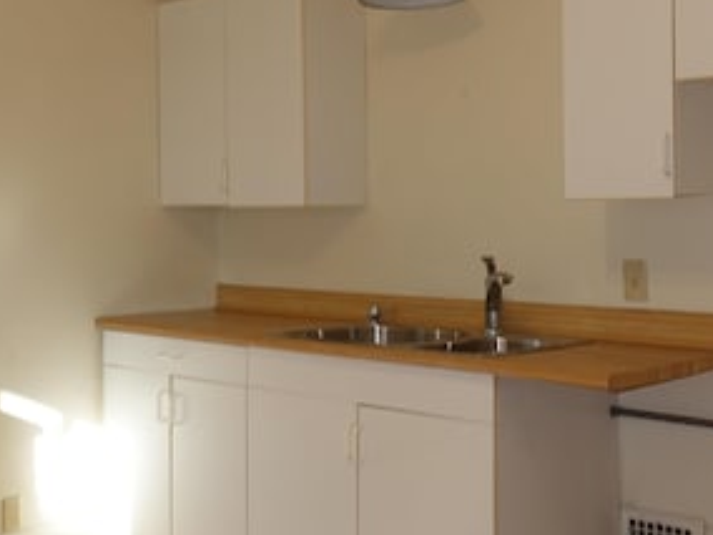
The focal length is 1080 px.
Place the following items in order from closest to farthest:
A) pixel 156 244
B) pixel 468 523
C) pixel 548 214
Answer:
pixel 468 523 < pixel 548 214 < pixel 156 244

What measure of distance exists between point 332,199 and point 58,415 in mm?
1272

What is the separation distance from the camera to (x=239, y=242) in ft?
14.5

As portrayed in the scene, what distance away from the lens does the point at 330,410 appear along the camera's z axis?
10.5ft

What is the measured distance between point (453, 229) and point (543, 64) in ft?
2.05

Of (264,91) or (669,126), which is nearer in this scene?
(669,126)

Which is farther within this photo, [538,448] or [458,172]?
[458,172]

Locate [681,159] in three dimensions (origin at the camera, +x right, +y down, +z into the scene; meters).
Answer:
(0.84, -0.29, 2.95)

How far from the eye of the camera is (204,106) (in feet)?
13.2

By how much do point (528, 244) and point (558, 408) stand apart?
65cm

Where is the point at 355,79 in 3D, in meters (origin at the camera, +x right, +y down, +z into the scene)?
(-0.01, -0.68, 3.89)

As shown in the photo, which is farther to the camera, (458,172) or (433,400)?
(458,172)

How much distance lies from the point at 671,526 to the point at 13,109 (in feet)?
8.25

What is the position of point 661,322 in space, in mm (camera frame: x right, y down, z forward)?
(867, 156, 3242)

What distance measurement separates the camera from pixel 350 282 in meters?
4.03

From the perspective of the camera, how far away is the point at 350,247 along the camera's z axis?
403 cm

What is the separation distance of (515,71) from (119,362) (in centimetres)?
173

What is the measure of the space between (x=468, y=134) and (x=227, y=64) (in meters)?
0.93

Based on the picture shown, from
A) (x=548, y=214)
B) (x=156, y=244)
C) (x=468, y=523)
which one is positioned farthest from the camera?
(x=156, y=244)

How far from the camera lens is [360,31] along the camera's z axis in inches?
154

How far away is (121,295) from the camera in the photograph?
13.5 feet

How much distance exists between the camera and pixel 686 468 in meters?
3.25

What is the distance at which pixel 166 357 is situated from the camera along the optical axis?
3707mm
